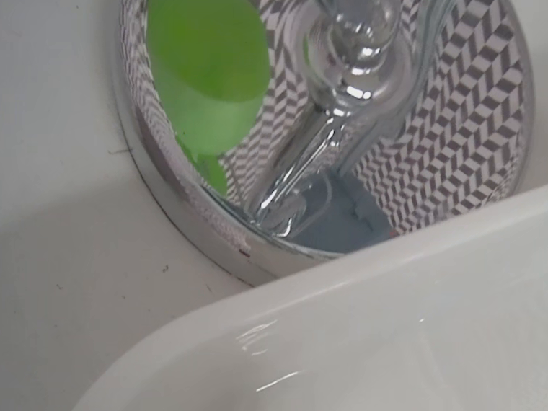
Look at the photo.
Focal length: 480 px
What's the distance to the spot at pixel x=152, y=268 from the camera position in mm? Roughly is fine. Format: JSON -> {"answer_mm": 162}
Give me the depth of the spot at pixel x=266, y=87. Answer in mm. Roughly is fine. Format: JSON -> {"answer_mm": 172}
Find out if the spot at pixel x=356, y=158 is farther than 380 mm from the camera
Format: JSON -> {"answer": false}
